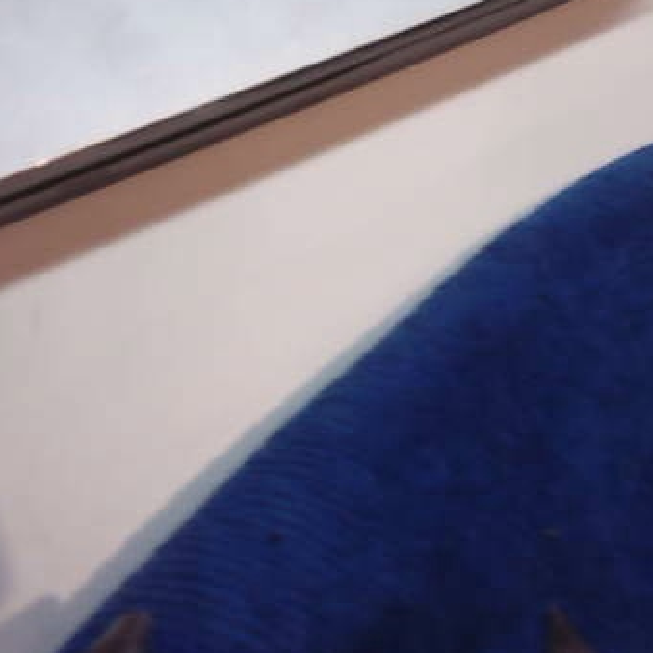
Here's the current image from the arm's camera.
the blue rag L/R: right
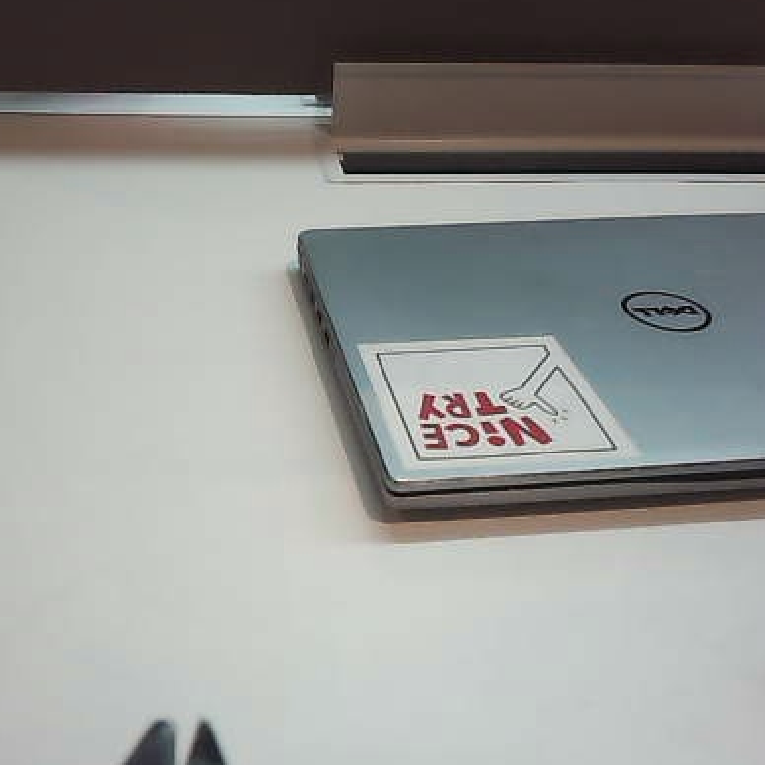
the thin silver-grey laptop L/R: right
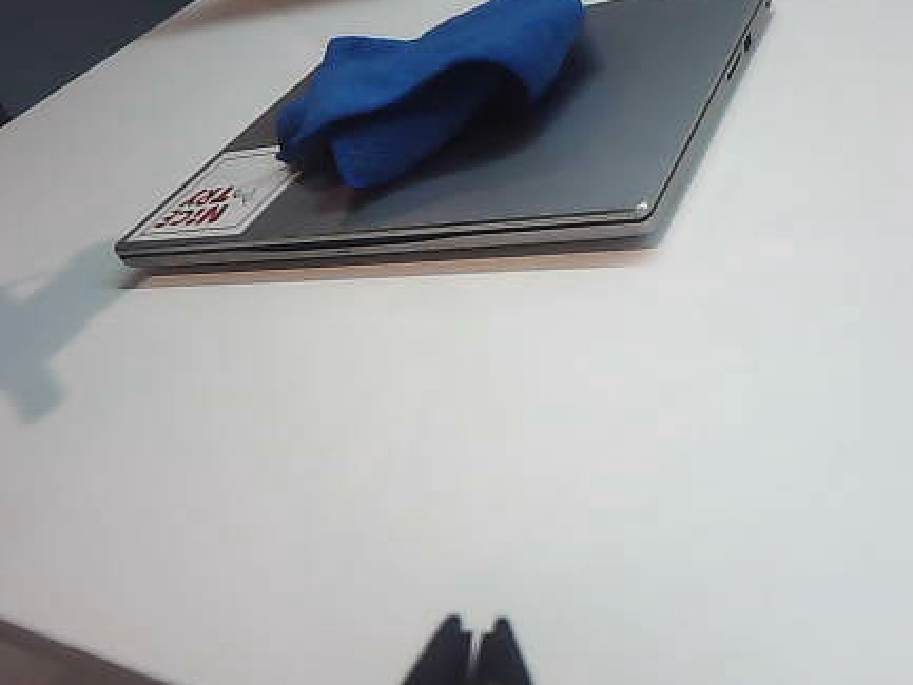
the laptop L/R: right
